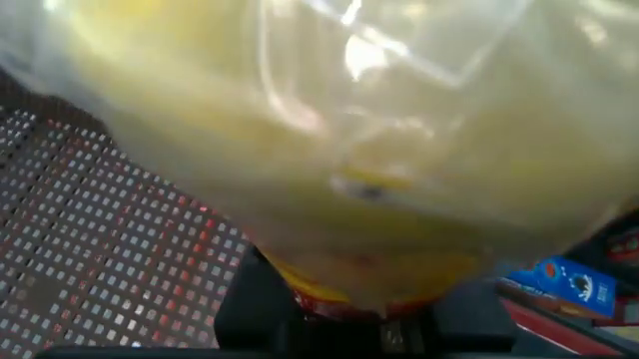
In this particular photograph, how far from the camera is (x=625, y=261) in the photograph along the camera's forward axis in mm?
397
